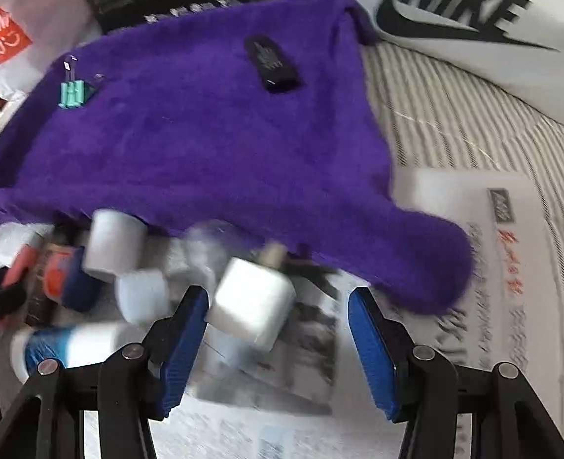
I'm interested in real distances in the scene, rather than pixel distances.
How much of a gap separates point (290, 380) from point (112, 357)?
7.4cm

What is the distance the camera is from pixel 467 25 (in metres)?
0.148

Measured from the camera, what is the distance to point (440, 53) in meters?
0.188

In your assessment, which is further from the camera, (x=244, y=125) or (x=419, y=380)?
(x=244, y=125)

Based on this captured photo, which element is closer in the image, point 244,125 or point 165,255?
point 165,255

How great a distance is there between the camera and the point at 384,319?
0.303 feet

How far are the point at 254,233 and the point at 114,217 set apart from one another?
7.1 centimetres

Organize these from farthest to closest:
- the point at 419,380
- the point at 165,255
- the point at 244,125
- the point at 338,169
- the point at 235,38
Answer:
the point at 235,38 → the point at 244,125 → the point at 165,255 → the point at 338,169 → the point at 419,380

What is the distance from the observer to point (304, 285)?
13.5 cm

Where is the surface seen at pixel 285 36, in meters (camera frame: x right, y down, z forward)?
(0.003, -0.162, 0.218)

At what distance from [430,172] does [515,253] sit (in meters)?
0.064

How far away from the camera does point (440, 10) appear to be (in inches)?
5.97

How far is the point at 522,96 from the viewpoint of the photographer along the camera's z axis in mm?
167

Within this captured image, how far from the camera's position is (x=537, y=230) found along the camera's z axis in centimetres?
11.9

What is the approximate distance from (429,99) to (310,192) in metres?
0.140

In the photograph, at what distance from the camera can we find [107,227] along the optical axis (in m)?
0.131

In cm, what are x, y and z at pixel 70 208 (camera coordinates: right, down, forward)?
(-11.7, -1.0, 13.8)
